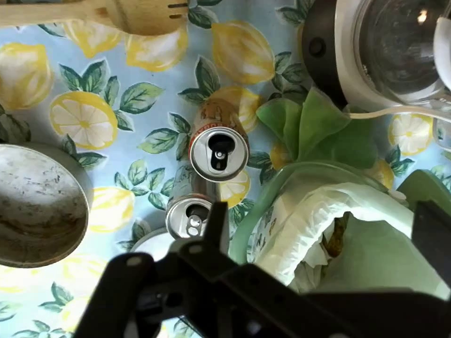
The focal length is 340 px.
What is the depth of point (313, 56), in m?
0.423
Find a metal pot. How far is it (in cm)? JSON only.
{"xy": [23, 184], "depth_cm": 45.5}
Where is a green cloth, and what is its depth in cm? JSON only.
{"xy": [322, 135], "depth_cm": 43.8}
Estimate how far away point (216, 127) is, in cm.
30.7
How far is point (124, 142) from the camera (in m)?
0.451
